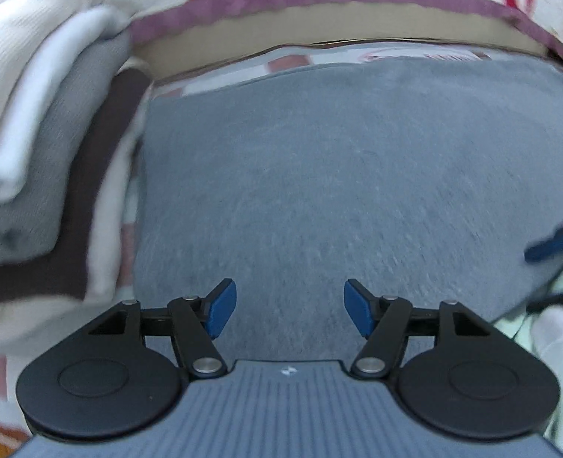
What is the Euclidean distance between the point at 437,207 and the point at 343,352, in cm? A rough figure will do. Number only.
14

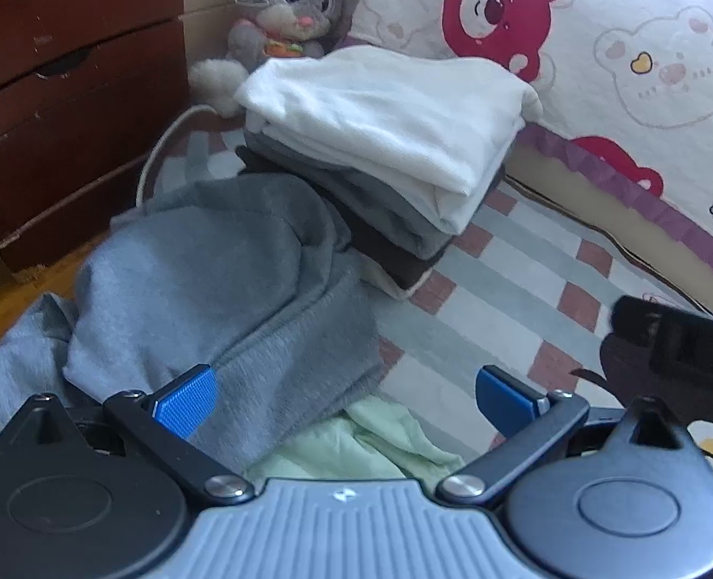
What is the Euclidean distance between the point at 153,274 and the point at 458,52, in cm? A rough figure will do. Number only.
62

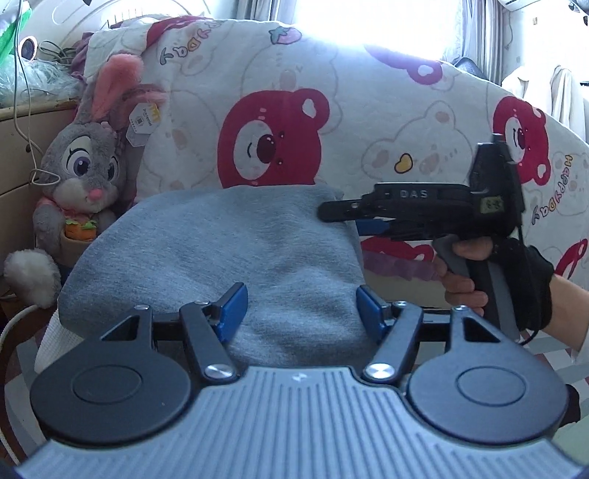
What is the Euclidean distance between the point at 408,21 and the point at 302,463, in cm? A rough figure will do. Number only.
283

